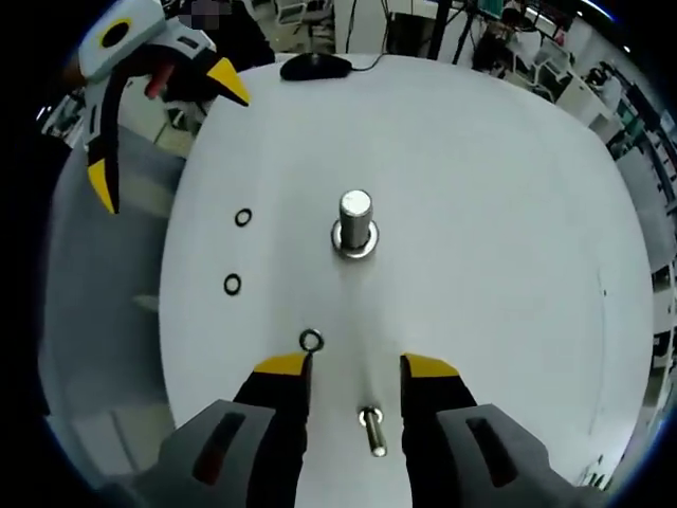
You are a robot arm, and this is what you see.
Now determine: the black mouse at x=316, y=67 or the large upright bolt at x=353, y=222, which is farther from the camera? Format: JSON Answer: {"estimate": "black mouse"}
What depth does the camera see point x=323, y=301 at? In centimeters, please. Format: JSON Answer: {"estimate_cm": 17.1}
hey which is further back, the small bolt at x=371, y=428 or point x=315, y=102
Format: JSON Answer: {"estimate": "point x=315, y=102"}
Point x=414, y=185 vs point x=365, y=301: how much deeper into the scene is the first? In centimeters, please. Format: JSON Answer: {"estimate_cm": 2.9}
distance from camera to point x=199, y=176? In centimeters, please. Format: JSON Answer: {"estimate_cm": 21.1}
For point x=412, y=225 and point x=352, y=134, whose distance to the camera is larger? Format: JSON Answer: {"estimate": "point x=352, y=134"}
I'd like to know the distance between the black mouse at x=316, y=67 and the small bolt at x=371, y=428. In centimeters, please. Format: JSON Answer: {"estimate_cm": 42.1}
